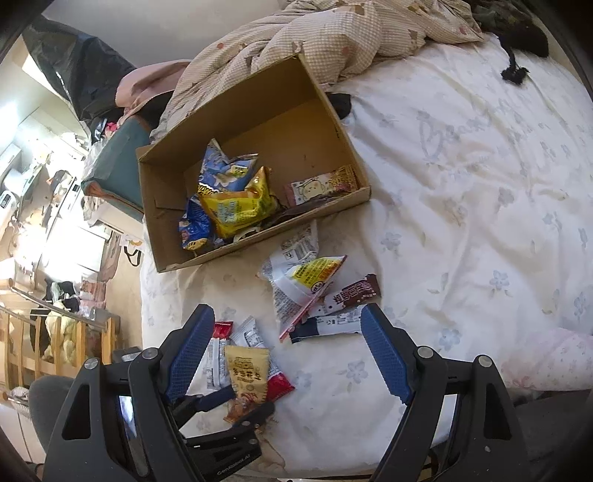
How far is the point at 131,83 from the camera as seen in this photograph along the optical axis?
24.84 inches

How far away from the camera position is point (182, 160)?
34.2cm

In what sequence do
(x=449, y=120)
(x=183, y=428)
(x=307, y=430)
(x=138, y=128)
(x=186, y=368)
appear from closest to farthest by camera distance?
1. (x=186, y=368)
2. (x=307, y=430)
3. (x=449, y=120)
4. (x=183, y=428)
5. (x=138, y=128)

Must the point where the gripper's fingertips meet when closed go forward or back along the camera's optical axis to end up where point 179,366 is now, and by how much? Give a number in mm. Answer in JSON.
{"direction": "back", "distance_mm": 58}

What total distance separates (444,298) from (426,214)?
0.092 m

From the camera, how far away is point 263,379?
0.711 feet

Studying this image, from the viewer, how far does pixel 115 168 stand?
53.2 centimetres

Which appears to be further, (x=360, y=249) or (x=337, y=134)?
(x=337, y=134)

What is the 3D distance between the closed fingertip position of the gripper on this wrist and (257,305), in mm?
162

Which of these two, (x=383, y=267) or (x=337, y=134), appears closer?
(x=383, y=267)

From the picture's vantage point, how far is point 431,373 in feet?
0.193

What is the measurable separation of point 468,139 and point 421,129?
7.0 cm

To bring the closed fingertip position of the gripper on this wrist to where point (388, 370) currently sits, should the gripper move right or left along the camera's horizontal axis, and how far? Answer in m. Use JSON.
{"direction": "right", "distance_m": 0.040}

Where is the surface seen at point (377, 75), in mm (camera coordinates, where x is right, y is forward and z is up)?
(180, 336, 343)

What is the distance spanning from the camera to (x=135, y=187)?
0.598m

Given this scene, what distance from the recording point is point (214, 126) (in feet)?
0.948

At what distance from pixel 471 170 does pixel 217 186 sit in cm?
33.0

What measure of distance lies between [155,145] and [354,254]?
0.312 metres

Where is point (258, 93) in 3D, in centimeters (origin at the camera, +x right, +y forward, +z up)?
(-3.7, 24.8, 20.0)

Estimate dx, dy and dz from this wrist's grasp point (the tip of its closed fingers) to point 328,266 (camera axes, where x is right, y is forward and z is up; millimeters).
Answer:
(36, 73, 18)

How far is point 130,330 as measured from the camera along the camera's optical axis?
126.8 cm

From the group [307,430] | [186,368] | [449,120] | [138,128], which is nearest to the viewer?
[186,368]

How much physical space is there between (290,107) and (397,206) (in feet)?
0.697

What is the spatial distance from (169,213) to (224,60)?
0.521 meters

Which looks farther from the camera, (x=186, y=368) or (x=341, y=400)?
(x=341, y=400)

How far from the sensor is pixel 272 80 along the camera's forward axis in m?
0.231

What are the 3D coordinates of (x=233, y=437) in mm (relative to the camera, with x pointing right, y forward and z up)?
(-47, 144, -168)
